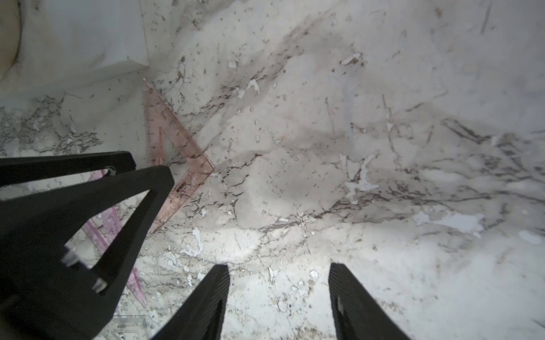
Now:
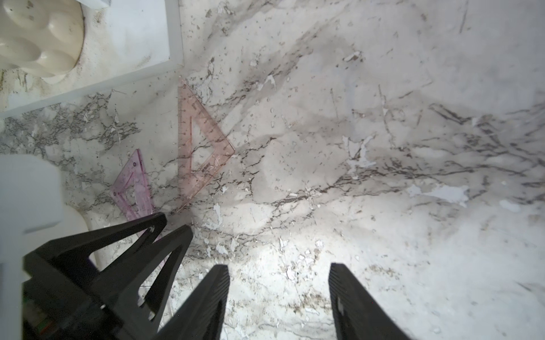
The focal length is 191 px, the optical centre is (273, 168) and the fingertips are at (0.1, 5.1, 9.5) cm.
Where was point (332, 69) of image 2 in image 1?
[327, 74]
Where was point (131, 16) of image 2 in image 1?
[77, 3]
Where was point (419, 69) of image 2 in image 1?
[431, 77]
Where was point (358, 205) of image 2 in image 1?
[357, 233]
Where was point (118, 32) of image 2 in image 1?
[62, 23]
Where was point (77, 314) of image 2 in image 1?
out of view
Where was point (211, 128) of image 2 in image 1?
[185, 141]
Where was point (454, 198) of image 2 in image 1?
[467, 228]
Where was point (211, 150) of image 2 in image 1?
[186, 167]
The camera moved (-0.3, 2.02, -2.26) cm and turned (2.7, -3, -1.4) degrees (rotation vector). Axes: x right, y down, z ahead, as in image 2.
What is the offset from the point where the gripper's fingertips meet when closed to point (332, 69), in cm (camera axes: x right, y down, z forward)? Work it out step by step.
Same point in image 1: (327, 74)
Lens distortion: small, but non-square pixels can throw off triangulation
Depth by eye: about 13.6 cm
Right of the camera: about 4.2 cm
Down from the camera: about -6.6 cm
From the fingertips = (right, down, depth) - fingertips = (4.2, -6.6, 13.6) - (0.1, 5.1, 9.5) = (4.1, -11.7, 4.1) cm
Between the fingers? no
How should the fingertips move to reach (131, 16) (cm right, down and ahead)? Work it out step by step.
Same point in image 1: (77, 3)
Lens distortion: small
With the camera's turn undone = (77, 3) rotated by (-2.7, 3, 1.4) degrees = (107, 21)
Shift in x = 107 - 131 = -24 px
Pixels from centre = 107 - 273 = -166 px
Depth = (focal length * move right - pixels from centre * move ahead) / shift = (191 * (-0.3) - (-166) * (-2.26)) / (-24) = (-57.3 - 375.16) / (-24) = -432.46 / (-24) = 18.0 cm
Right of the camera: about -13.5 cm
Down from the camera: about -13.4 cm
From the fingertips = (right, down, depth) - fingertips = (-13.5, -13.4, 18.0) - (0.1, 5.1, 9.5) = (-13.6, -18.5, 8.5) cm
Between the fingers? no
